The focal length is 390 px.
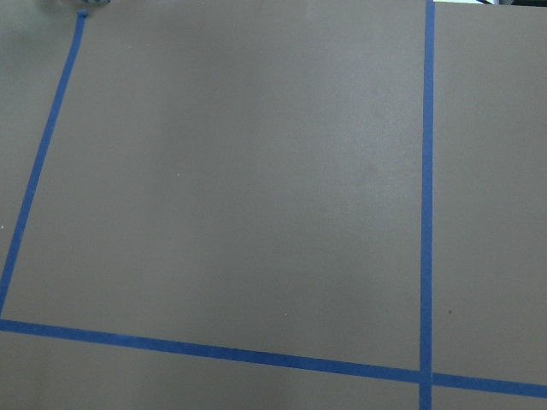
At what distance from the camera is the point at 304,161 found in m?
0.399

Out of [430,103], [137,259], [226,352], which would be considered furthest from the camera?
[430,103]

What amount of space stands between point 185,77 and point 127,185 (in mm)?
136

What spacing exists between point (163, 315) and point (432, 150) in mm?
305

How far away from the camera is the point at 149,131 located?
418mm

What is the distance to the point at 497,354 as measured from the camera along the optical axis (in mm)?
337

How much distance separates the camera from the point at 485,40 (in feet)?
1.410

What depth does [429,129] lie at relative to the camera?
0.402 meters

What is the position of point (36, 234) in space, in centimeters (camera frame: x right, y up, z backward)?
(-23.6, -3.1, -39.0)

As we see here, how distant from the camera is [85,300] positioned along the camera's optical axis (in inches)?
14.53

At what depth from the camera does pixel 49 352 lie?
0.357 m

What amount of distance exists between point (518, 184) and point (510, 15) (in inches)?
7.95

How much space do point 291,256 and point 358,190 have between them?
0.093 meters

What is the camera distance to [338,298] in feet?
1.174

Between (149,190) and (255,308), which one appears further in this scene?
(149,190)

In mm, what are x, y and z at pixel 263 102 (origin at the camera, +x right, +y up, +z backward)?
(-11, 109, -421)

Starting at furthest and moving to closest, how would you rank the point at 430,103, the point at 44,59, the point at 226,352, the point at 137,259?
1. the point at 44,59
2. the point at 430,103
3. the point at 137,259
4. the point at 226,352

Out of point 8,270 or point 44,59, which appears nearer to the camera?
point 8,270

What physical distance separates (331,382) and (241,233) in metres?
0.154

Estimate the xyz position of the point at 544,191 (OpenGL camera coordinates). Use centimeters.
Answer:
(26.1, 1.1, -37.8)

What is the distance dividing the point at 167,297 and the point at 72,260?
0.103 metres

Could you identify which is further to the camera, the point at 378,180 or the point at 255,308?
the point at 378,180

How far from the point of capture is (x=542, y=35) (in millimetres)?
428
